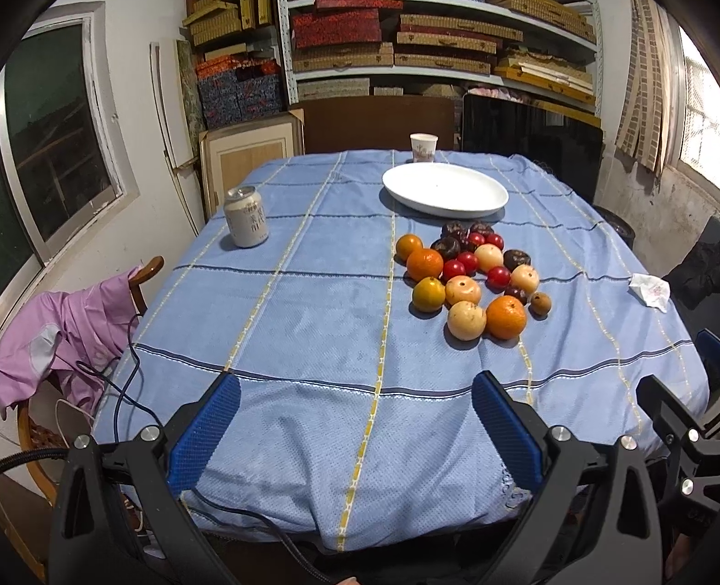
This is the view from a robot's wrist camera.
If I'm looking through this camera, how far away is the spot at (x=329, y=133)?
134.3 cm
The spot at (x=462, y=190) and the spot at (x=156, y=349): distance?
62.1 cm
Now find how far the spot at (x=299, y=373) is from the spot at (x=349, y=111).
145.8 cm
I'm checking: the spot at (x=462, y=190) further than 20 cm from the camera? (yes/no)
Yes
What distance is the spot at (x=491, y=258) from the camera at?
34.3 cm
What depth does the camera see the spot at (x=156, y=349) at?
27.7 cm
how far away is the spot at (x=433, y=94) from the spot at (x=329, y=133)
63.0 cm
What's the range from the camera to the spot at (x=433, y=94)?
124.5 cm
